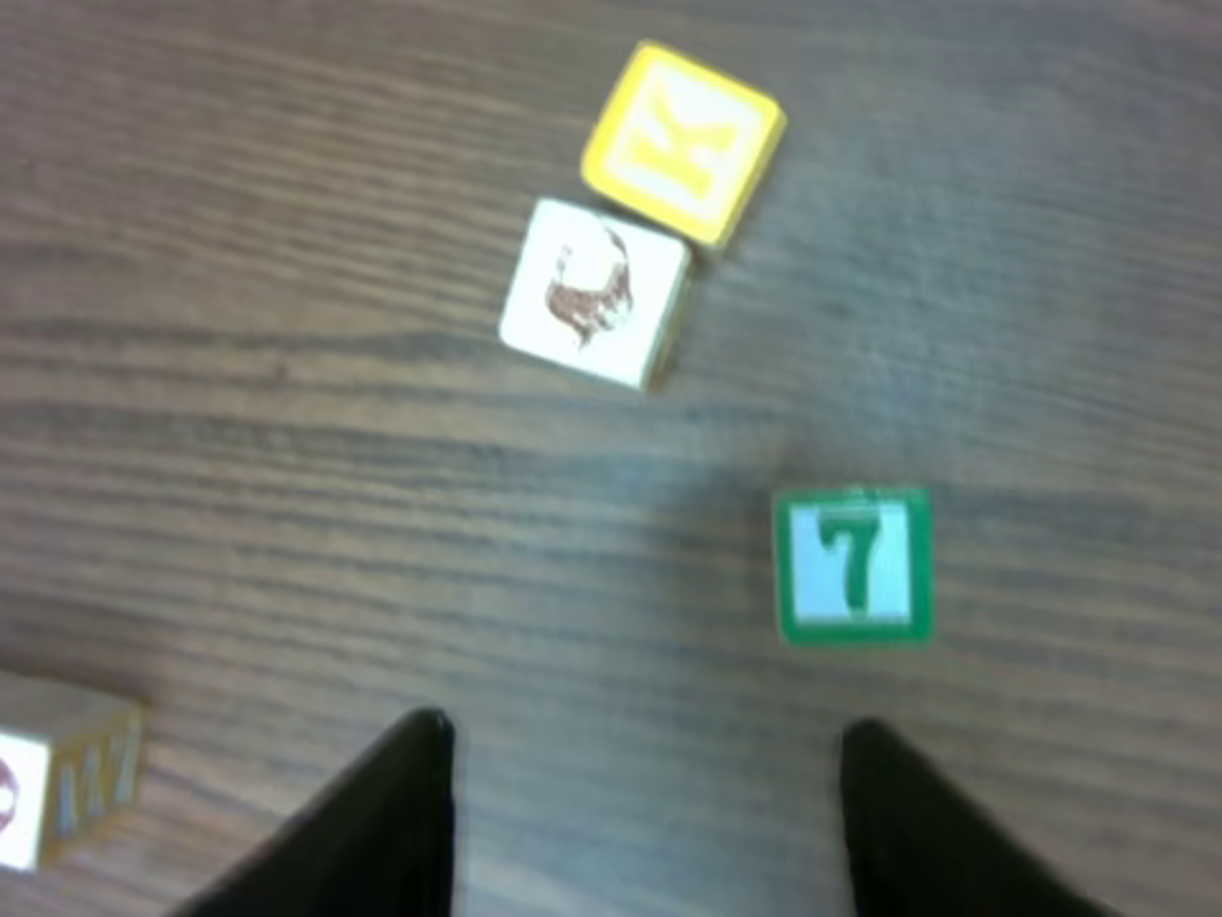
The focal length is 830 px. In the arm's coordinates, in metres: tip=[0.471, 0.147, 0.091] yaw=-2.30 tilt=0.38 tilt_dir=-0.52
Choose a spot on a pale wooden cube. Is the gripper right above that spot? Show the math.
Pale wooden cube: pixel (591, 309)
Where the gripper would land: (707, 581)
Offset right in the image ≈ -0.021 m
Offset up in the image ≈ 0.059 m
Image right, in the arm's axes = (cos(yaw), sin(yaw)) = (cos(-2.30), sin(-2.30)) = (-0.666, -0.746)
Image up, in the arm's axes = (-sin(yaw), cos(yaw)) = (0.746, -0.666)
Move = offset right × image right + offset up × image up = -0.021 × (-0.666, -0.746) + 0.059 × (0.746, -0.666) = (0.058, -0.024) m
Target = tip + move = (0.471, 0.147) + (0.058, -0.024) = (0.529, 0.123) m
Distance to move = √(0.058² + (-0.024)²) = 0.063 m
Lined up (within 0.02 m)? 0.063 ≥ 0.02, so no
